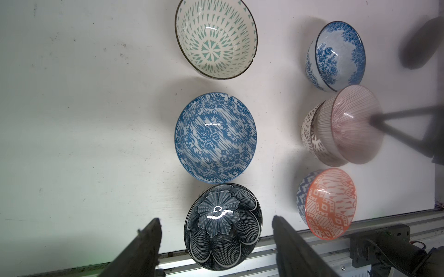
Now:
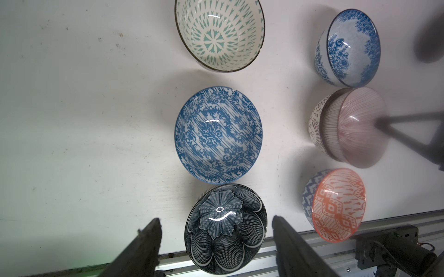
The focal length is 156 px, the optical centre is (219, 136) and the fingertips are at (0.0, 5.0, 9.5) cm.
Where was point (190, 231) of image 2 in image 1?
[189, 229]
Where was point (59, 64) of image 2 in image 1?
[66, 72]
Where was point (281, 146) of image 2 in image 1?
[275, 148]
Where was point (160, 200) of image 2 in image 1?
[160, 201]
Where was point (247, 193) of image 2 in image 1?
[243, 192]
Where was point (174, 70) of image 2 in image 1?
[174, 77]
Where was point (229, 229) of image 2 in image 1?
[227, 227]
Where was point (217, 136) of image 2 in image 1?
[214, 139]
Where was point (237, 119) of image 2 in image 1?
[233, 123]
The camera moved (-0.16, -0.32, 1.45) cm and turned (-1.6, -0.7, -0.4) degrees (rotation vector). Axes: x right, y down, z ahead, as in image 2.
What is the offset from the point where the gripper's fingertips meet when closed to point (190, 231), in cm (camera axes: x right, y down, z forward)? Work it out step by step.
Same point in image 1: (189, 229)
Lens distortion: small
Without the rotation = (189, 229) rotated by (1.6, 0.7, 0.4) degrees = (191, 223)
Disparity in y = 223 − 231 = -8 px, too small to triangulate
Depth ≈ 20.6 cm
Right of the camera ≈ -3.8 cm
Down from the camera ≈ 11.8 cm
Offset = (right, down, depth) − fingertips = (-3.8, 11.8, 20.6) − (0.0, 5.0, 9.5) = (-3.8, 6.8, 11.1) cm
If I closed now, would that point be between the fingertips? no
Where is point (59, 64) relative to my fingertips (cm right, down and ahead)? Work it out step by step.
Same point in image 1: (66, 72)
Lens distortion: small
Without the rotation = (66, 72) rotated by (1.6, 0.7, 0.4) degrees = (68, 67)
Disparity in x = 68 − 59 = 9 px, too small to triangulate
Depth ≈ 20.0 cm
Right of the camera ≈ -20.5 cm
Down from the camera ≈ -8.7 cm
Offset = (right, down, depth) − fingertips = (-20.5, -8.7, 20.0) − (0.0, 5.0, 9.5) = (-20.5, -13.7, 10.5) cm
If I closed now, would that point be between the fingertips? no
